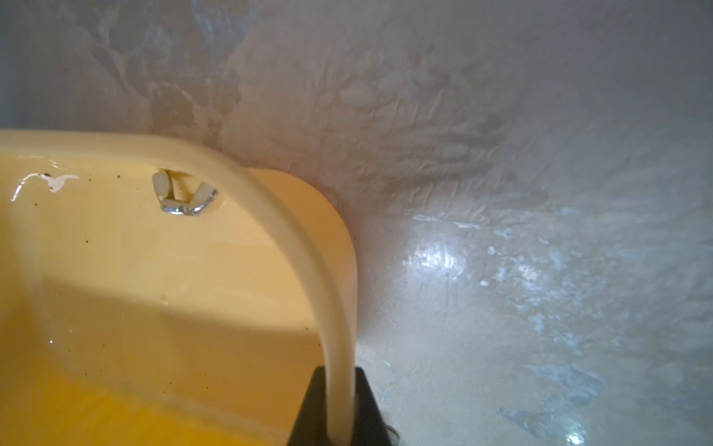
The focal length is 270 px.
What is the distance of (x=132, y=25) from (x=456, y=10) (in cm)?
13.9

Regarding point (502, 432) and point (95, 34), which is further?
point (502, 432)

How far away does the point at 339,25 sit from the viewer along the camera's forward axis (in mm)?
99

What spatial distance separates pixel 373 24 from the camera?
9.6 centimetres

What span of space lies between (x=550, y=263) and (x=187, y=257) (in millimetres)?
170

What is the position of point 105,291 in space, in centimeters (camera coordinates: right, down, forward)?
(-15.8, 4.0, 16.2)

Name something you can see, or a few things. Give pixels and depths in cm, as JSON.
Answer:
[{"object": "wing nut", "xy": [181, 209], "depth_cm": 12.8}]

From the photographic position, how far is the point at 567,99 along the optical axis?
0.091 metres

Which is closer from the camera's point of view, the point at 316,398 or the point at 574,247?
the point at 316,398

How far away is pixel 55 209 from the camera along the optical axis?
0.504 ft

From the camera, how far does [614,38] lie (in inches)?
3.25

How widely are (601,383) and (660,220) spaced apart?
0.078m

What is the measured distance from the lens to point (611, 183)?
98 mm

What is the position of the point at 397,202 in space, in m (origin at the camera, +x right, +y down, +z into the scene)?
(0.017, -0.008, 0.122)

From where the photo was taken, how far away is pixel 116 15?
0.397 ft

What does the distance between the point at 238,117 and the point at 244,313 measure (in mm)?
92

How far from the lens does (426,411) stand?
0.181 metres

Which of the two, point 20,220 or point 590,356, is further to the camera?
point 20,220
